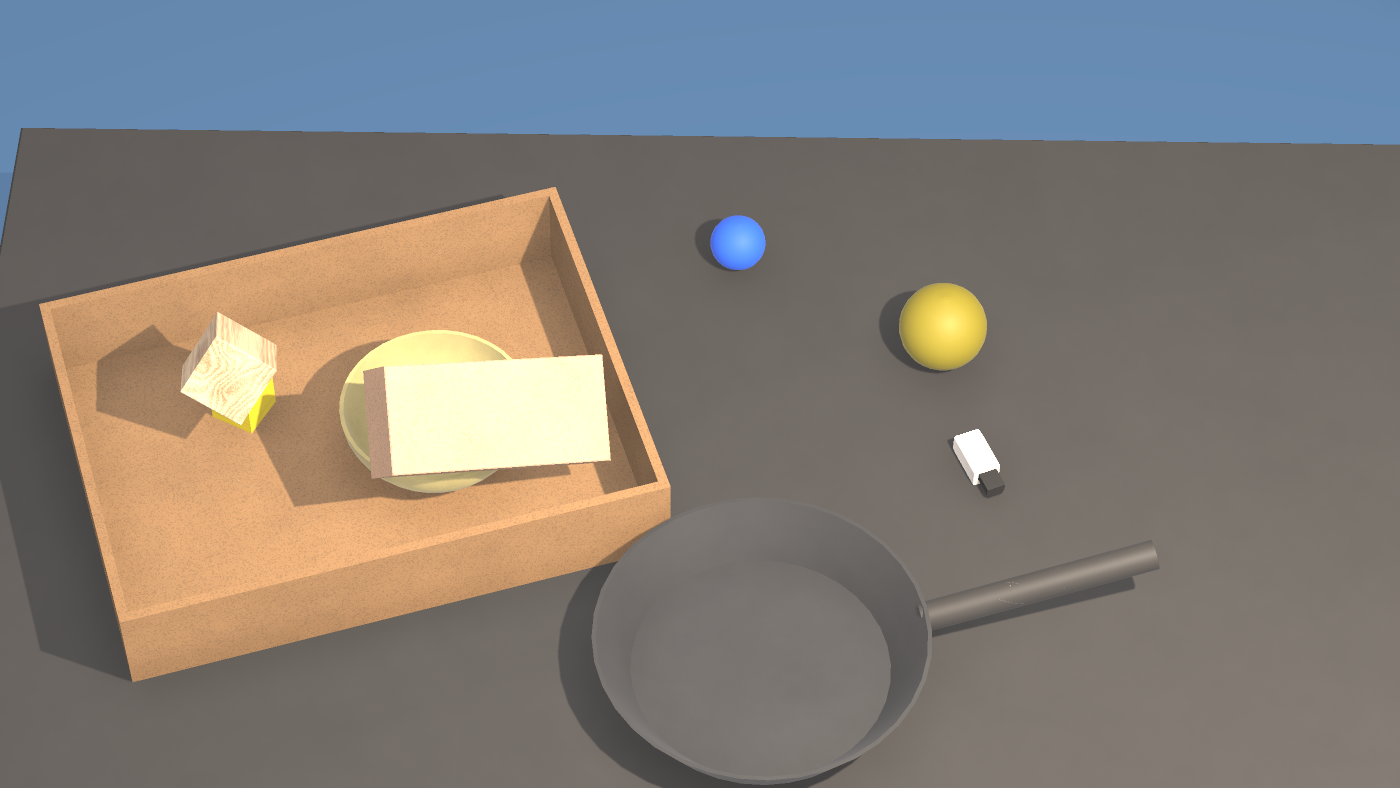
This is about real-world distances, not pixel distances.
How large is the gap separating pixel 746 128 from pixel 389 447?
1.606 m

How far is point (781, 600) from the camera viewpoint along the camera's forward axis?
8.095ft

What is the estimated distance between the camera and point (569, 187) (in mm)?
2717

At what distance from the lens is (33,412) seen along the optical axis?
2572 mm

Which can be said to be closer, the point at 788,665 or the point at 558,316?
the point at 788,665

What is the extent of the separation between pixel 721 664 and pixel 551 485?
0.665 ft

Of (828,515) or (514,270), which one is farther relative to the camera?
(514,270)

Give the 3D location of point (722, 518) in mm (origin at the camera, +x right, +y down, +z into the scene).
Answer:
(16, 90, 2474)

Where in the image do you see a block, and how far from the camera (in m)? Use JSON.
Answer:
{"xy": [229, 368], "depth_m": 2.471}

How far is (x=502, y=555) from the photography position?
2.443 m

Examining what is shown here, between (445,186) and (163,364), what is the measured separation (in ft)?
0.910

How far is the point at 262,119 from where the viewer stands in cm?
394.8

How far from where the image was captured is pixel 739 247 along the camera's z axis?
263.4cm

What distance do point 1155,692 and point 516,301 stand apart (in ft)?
1.923

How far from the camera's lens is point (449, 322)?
8.617ft

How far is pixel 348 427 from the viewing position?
2515 mm

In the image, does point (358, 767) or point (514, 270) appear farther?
point (514, 270)

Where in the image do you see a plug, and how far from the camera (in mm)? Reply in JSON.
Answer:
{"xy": [979, 462], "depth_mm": 2531}

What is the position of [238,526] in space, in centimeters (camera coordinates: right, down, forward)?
(-33.9, 9.7, 250.5)
